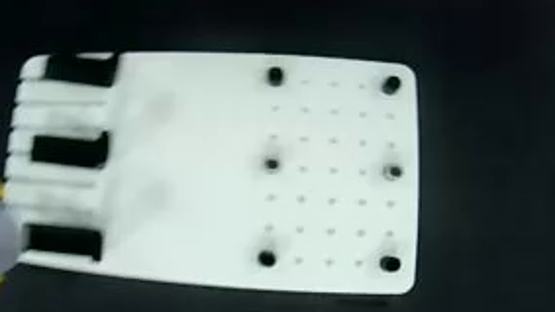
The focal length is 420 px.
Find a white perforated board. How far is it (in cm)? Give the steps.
Pixel: (185, 199)
Endpoints: (208, 285), (218, 54)
Size in the image = sqrt((218 - 208)**2 + (285 - 54)**2) = 231 px
Real size ~ 15.8 cm
Distance from the camera = focal length * real size / size in the image = 420 * 15.8 / 231 = 28.7 cm
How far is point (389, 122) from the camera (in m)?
0.275
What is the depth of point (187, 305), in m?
0.267
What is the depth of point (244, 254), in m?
0.266
